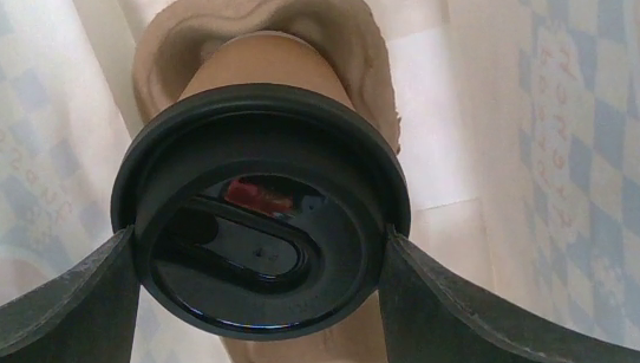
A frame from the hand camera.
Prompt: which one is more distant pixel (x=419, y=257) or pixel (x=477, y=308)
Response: Pixel (x=419, y=257).

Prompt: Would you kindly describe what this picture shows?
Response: A close view from above shows two dark gripper fingers at a brown cup with a glossy black lid, with a brown molded holder and pale blue-and-white checked material around it.

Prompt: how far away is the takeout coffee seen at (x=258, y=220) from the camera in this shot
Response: About 13.5 cm.

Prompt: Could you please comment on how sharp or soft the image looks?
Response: The image looks somewhat soft, with fine details a little blurred.

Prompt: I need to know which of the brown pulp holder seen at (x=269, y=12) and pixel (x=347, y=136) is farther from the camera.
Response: The brown pulp holder seen at (x=269, y=12).

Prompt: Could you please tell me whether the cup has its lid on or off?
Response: The cup has its black lid on.

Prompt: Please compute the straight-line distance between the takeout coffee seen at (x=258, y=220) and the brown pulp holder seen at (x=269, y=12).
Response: About 12.1 cm.

